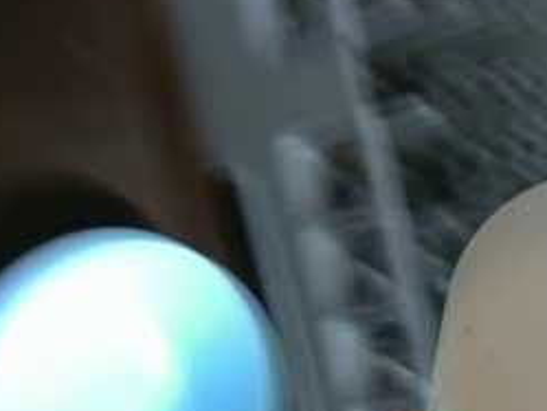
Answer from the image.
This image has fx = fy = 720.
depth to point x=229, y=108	0.330 meters
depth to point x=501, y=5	0.559 meters
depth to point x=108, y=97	0.319 meters
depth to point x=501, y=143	0.530 meters
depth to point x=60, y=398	0.280 meters
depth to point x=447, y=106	0.490 meters
